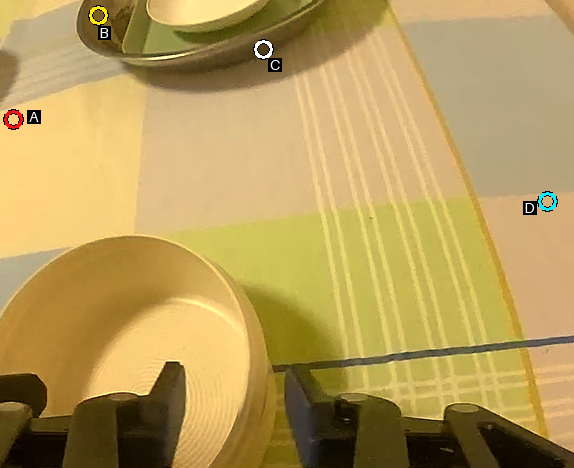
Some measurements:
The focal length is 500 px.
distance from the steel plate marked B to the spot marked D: 34.0 cm
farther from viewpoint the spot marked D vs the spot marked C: the spot marked C
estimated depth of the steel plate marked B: 35.4 cm
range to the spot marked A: 34.8 cm
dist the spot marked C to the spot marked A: 20.1 cm
